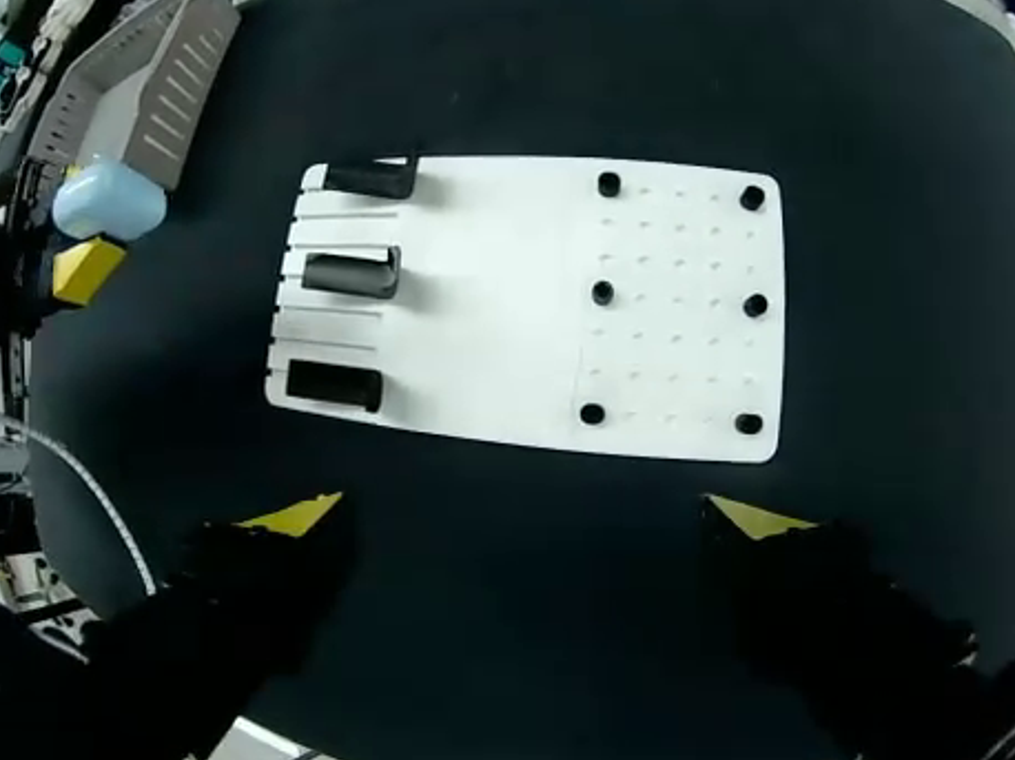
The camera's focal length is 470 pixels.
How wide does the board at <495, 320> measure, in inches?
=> About 6.2 inches.
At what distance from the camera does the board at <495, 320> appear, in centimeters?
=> About 24.4 centimeters.
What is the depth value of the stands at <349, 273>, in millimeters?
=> About 233 millimeters.
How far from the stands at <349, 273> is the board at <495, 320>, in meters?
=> About 0.082 meters.
